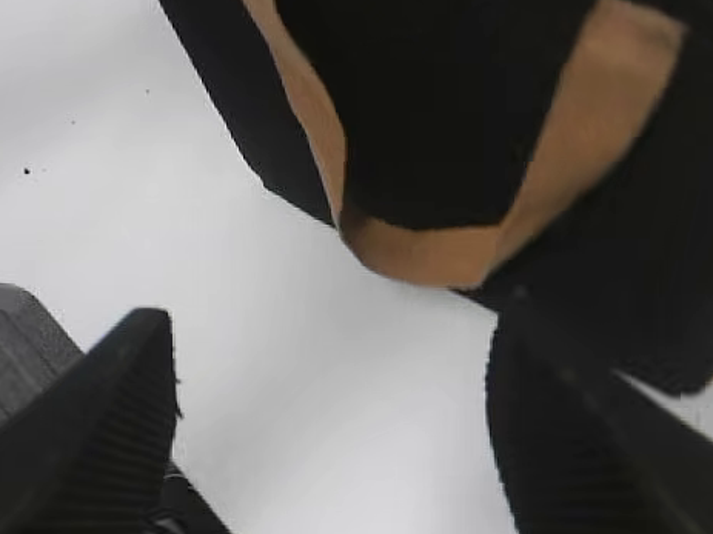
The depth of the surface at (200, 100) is 46 cm.
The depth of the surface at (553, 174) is 26 cm.
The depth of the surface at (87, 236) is 45 cm.
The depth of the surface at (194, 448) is 40 cm.
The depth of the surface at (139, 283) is 43 cm.
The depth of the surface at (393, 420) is 37 cm.
